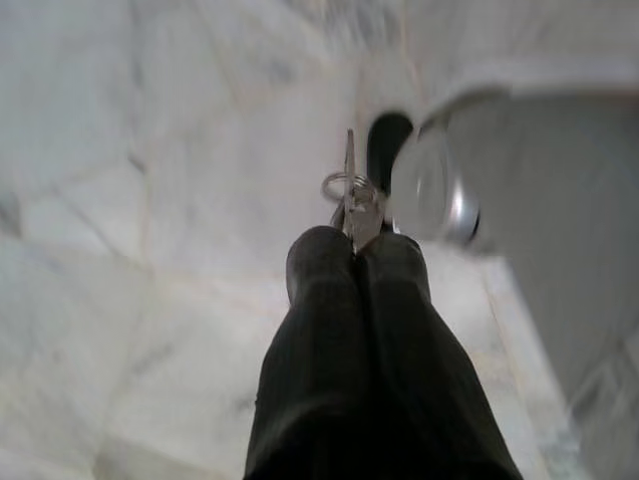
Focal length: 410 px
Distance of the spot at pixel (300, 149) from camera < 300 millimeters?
No.
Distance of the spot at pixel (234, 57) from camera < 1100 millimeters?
Yes.
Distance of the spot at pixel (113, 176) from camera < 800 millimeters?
Yes.
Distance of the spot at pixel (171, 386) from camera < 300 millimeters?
No.
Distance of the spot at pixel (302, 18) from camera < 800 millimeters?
Yes.
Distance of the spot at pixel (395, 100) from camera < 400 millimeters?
No.
